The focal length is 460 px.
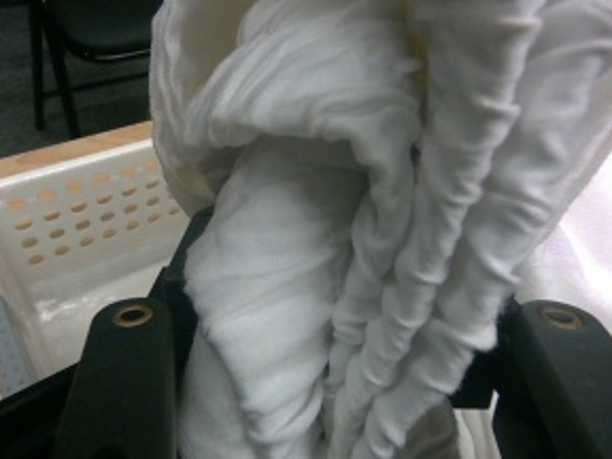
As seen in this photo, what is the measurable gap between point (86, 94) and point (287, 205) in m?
1.438

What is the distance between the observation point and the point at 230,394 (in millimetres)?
75

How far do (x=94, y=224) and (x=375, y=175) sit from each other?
24.7 centimetres

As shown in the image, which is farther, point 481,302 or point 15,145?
point 15,145

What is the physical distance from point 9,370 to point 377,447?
0.153 m

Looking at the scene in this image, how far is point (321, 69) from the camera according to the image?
68 mm

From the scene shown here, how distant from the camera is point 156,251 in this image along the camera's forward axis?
1.018 feet

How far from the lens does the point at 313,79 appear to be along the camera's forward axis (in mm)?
68

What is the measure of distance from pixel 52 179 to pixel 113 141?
143 millimetres

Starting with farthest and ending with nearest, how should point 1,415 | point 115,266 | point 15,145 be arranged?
point 15,145, point 115,266, point 1,415

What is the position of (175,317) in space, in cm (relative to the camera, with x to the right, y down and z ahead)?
(-2.3, 1.5, 7.9)

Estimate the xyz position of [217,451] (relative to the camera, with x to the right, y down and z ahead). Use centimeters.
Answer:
(-1.4, 3.5, 7.3)

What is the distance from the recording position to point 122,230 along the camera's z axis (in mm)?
289

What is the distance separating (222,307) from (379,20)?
0.050 m

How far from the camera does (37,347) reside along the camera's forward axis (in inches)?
9.75

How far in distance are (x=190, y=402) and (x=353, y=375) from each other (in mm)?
27

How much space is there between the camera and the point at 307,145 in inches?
2.92

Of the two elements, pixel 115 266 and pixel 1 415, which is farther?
pixel 115 266

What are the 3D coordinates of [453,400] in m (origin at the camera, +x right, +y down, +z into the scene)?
(0.024, 0.028, 0.079)

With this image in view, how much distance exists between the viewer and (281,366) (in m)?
0.075

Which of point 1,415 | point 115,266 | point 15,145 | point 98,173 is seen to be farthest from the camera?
point 15,145

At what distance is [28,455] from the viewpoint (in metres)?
0.060
